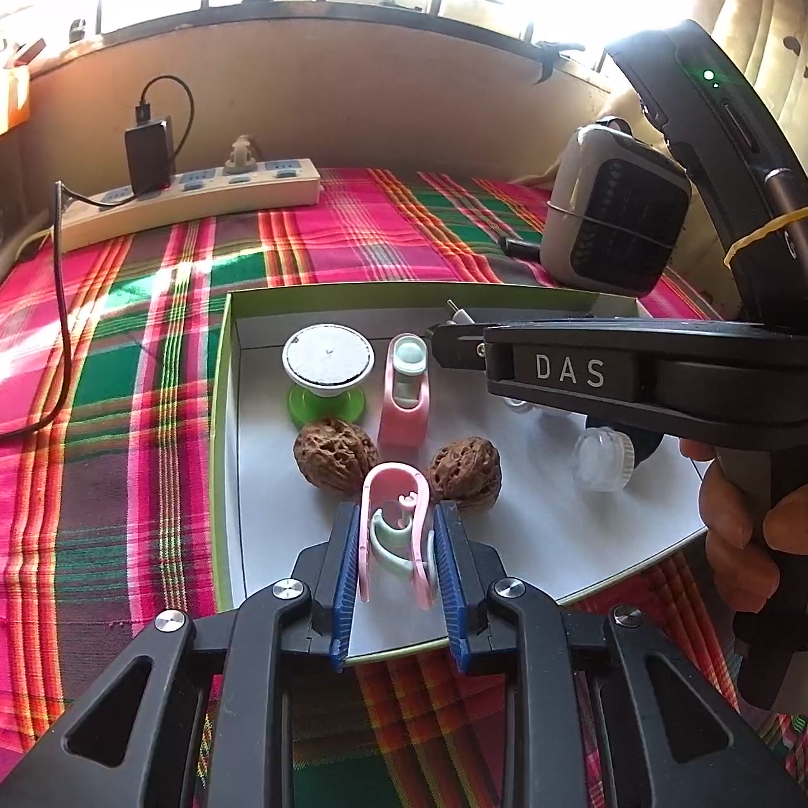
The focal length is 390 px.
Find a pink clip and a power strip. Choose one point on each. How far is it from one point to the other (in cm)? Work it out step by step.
Pink clip: pixel (407, 390), depth ≈ 15.5 cm
Power strip: pixel (280, 184), depth ≈ 28.0 cm
Offset across the image ≈ 21.1 cm
Depth offset = 28.0 - 15.5 = 12.5 cm
Total distance = √(offset across the image² + depth offset²) = √(21.1² + 12.5²) = 24.5 cm
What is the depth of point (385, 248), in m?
0.264
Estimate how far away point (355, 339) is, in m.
0.149
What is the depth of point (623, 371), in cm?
6.4
